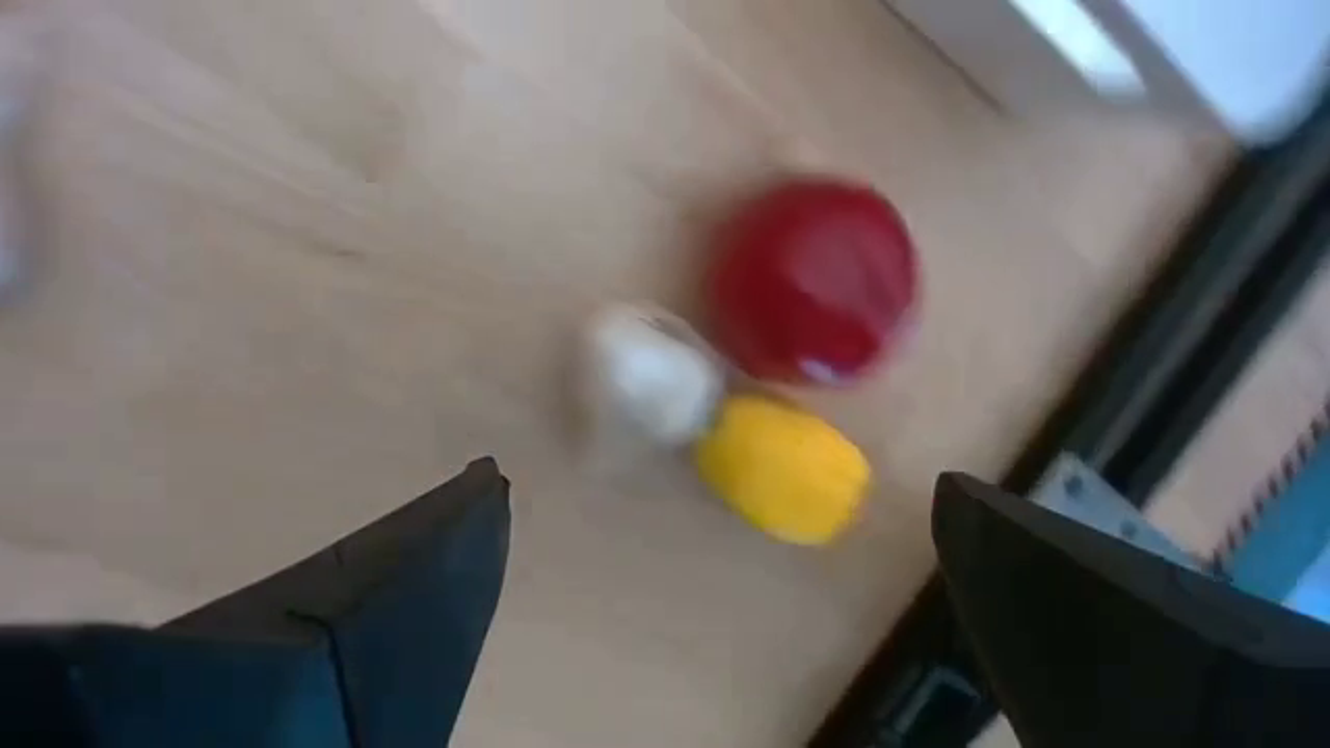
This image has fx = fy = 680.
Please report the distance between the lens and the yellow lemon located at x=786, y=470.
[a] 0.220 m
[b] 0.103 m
[a] 0.220 m
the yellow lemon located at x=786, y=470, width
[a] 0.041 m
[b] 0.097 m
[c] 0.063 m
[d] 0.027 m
[a] 0.041 m
